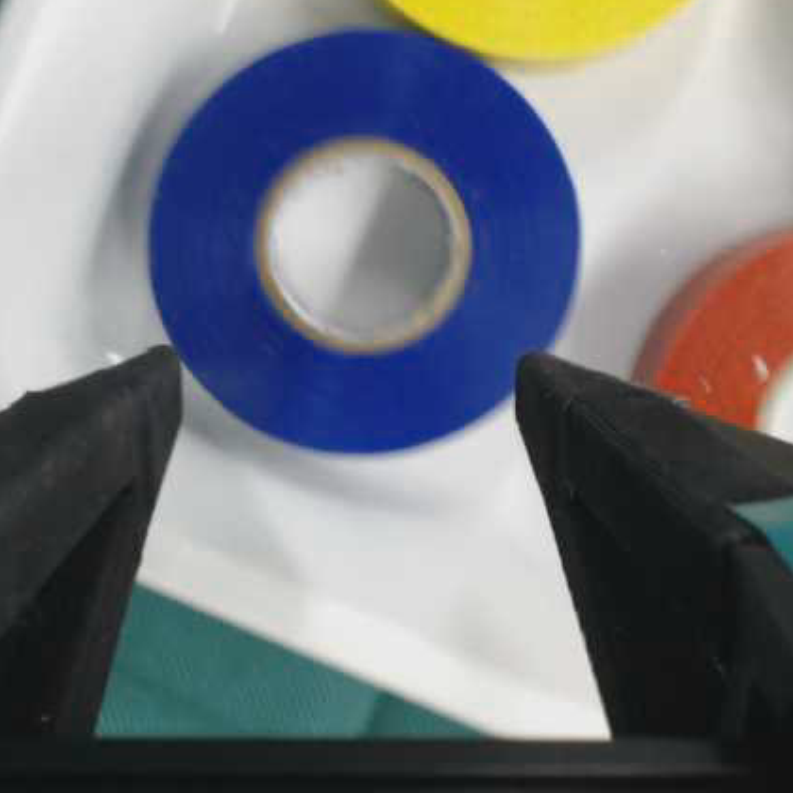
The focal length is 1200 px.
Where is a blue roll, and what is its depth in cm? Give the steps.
Pixel: (412, 93)
Endpoints: (212, 393), (514, 91)
Span in the image = sqrt((514 - 212)**2 + (393 - 91)**2) = 427 px
Actual span ~ 7.4 cm
Distance from the camera = focal length * actual span / span in the image = 1200 * 7.4 / 427 = 20.8 cm
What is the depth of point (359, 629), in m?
0.191
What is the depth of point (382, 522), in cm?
22.4
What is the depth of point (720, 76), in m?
0.218
